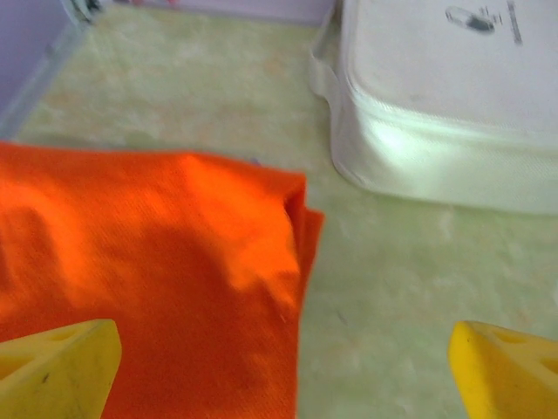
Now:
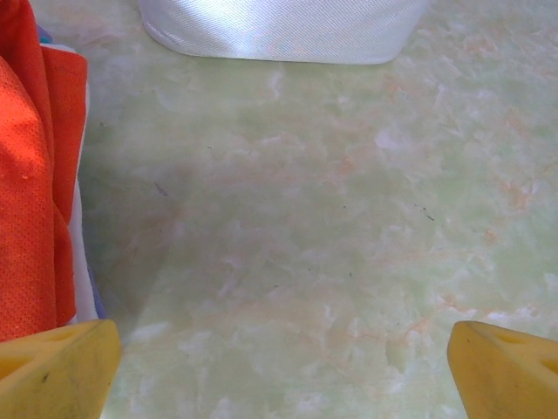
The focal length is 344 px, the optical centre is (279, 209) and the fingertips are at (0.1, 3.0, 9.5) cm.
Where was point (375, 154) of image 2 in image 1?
[552, 311]
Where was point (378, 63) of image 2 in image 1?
[550, 214]
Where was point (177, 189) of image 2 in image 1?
[355, 319]
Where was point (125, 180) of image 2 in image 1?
[310, 303]
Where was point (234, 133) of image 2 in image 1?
[408, 270]
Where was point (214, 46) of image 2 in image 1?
[396, 187]
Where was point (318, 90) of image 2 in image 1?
[489, 235]
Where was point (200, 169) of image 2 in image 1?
[377, 302]
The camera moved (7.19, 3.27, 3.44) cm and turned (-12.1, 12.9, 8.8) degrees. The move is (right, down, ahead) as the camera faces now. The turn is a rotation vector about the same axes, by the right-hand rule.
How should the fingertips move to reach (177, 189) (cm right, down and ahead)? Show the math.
In image 1: (355, 319)
Lens distortion: small
Without the rotation = (355, 319) rotated by (12.1, -12.9, -8.8) degrees = (284, 235)
Parallax in x = 284 - 177 = 107 px
Pixels from centre = 284 - 279 = 5 px
Depth = (focal length × move right - pixels from centre × move ahead) / parallax = (344 × 7.19 - 5 × 3.44) / 107 = (2473.36 - 17.2) / 107 = 2456.16 / 107 = 23.0 cm
Right of the camera = (x - centre x) × depth / focal length = (177 - 279) × 23.0 / 344 = -6.8 cm
Down from the camera = (y - centre y) × depth / focal length = (189 - 209) × 23.0 / 344 = -1.3 cm
From the fingertips = (right, down, depth) - fingertips = (-6.8, -1.3, 23.0) - (0.1, 3.0, 9.5) = (-6.9, -4.3, 13.5) cm
Between the fingers? no
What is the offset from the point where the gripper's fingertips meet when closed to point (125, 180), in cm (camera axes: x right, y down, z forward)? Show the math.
In image 1: (310, 303)
Lens distortion: small
Without the rotation = (310, 303) rotated by (12.1, -12.9, -8.8) degrees = (241, 228)
Parallax in x = 241 - 125 = 116 px
Pixels from centre = 241 - 279 = -38 px
Depth = (focal length × move right - pixels from centre × move ahead) / parallax = (344 × 7.19 - (-38) × 3.44) / 116 = (2473.36 - (-130.72)) / 116 = 2604.08 / 116 = 22.4 cm
Right of the camera = (x - centre x) × depth / focal length = (125 - 279) × 22.4 / 344 = -10.0 cm
Down from the camera = (y - centre y) × depth / focal length = (180 - 209) × 22.4 / 344 = -1.9 cm
From the fingertips = (right, down, depth) - fingertips = (-10.0, -1.9, 22.4) - (0.1, 3.0, 9.5) = (-10.1, -4.9, 12.9) cm
Between the fingers? no
